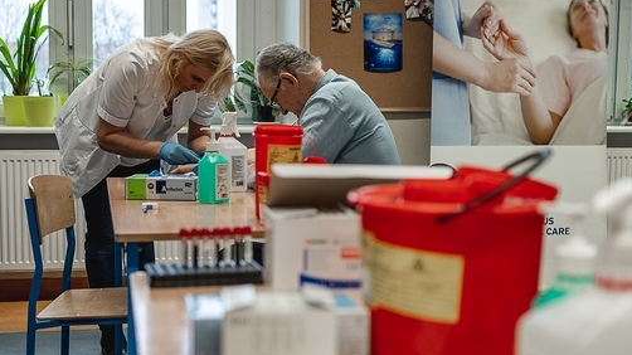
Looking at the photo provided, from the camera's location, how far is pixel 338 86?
287 cm

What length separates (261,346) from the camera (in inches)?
36.2

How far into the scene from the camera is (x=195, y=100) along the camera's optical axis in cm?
335

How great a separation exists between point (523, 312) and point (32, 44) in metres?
3.76

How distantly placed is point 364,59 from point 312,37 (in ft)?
0.91

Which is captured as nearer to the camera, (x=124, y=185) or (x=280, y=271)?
(x=280, y=271)

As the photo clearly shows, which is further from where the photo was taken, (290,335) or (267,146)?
(267,146)

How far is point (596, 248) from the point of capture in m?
0.83

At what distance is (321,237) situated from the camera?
1.20 meters

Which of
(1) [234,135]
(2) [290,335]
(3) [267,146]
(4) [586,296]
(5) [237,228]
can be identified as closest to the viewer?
(4) [586,296]

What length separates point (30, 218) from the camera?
2669 mm

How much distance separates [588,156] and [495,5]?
34.6 inches

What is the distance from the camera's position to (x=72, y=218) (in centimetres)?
297

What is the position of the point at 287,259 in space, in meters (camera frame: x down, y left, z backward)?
(0.11, 0.04, -1.20)

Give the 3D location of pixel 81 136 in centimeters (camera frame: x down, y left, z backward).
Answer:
(-15, 86, -332)

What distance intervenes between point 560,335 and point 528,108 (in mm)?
3648

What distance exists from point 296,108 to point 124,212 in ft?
2.83

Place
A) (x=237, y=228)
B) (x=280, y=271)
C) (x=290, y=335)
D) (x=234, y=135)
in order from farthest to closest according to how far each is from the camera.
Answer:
1. (x=234, y=135)
2. (x=237, y=228)
3. (x=280, y=271)
4. (x=290, y=335)

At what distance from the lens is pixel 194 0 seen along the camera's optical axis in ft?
15.3

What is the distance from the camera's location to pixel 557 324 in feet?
2.50

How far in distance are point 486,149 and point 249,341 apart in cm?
343

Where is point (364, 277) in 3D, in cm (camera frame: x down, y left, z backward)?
(12, -6, -108)
